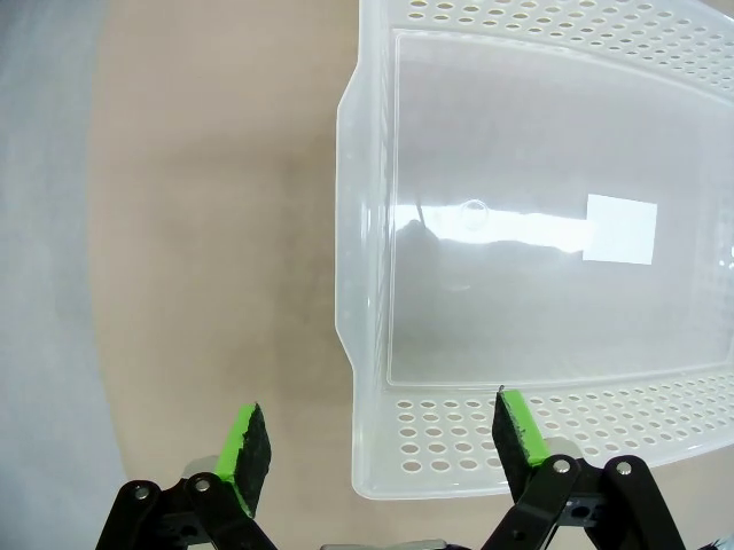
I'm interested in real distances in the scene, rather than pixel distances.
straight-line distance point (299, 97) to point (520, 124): 4.5 in
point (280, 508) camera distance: 8.9 in
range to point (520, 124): 7.8 in
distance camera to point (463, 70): 7.5 in
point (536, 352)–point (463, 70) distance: 6.3 in
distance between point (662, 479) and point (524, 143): 11.9 in
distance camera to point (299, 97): 7.4 in
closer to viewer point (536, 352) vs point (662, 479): point (536, 352)
